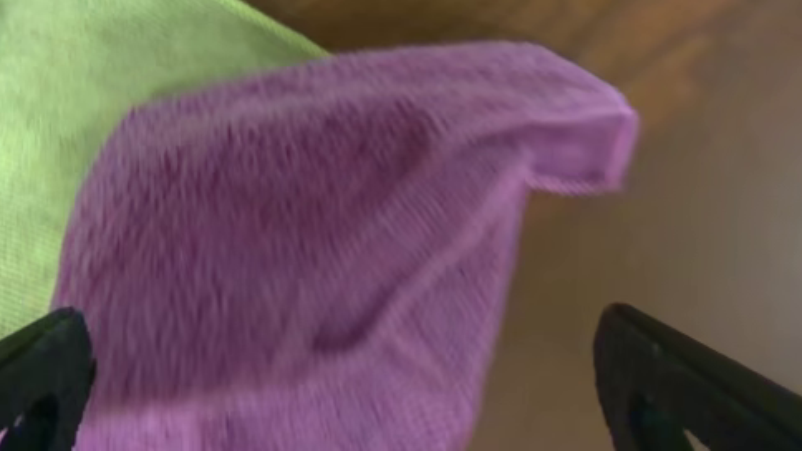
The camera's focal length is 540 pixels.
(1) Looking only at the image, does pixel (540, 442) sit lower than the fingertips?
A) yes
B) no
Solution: A
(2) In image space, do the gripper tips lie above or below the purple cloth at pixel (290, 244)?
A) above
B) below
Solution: B
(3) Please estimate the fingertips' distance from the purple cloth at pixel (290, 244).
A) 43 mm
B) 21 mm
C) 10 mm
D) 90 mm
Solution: A
